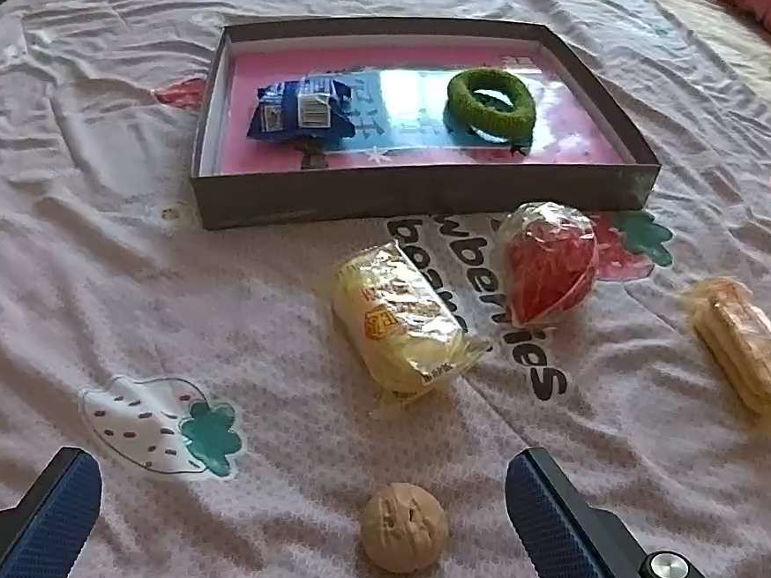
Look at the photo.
Vertical direction in the photo, the yellow snack packet @ x=412, y=345 to the small blue packet @ x=309, y=106: up.
toward the small blue packet @ x=309, y=106, the camera-relative depth direction for the yellow snack packet @ x=412, y=345: farther
